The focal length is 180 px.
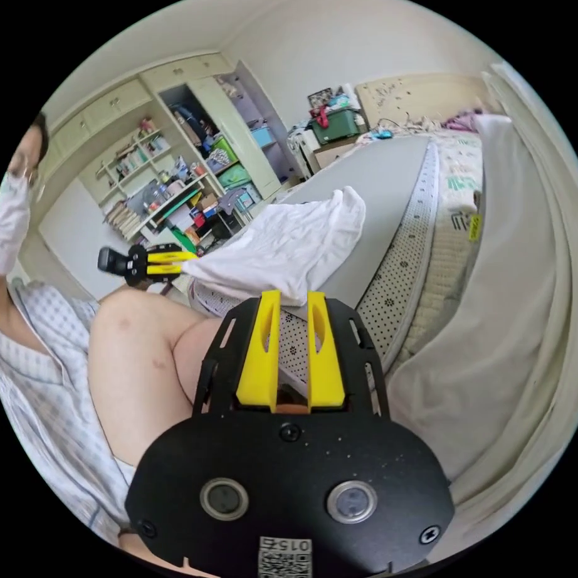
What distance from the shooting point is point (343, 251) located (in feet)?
0.817

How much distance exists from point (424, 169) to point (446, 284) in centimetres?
42.7

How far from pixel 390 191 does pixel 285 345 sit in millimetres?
385

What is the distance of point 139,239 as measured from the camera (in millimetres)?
1457

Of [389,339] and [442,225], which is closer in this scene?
[389,339]

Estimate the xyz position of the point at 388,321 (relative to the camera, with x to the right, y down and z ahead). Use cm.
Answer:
(9.9, 3.2, 15.9)

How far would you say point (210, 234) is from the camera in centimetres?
230.4

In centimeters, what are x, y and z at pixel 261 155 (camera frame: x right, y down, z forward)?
(-36.9, -179.4, 198.3)

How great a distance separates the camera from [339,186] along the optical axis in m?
0.475

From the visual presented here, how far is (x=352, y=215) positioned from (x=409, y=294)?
0.186 m

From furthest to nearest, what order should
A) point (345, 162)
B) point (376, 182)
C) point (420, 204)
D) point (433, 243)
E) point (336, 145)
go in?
point (336, 145) > point (345, 162) > point (376, 182) > point (420, 204) > point (433, 243)

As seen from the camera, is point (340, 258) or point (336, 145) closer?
point (340, 258)

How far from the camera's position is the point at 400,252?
20.6cm

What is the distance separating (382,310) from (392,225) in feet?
0.517

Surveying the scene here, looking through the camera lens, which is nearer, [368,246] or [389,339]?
[389,339]

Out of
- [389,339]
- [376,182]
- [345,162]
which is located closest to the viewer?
[389,339]

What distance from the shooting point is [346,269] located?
227 mm

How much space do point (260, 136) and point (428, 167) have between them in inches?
98.53

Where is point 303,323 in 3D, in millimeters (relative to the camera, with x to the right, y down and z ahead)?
(17, 41, 211)

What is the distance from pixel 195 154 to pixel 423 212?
222.9cm

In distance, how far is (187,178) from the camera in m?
1.668

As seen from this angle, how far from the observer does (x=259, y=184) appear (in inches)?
82.96

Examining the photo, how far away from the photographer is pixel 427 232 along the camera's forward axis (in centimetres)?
20.6
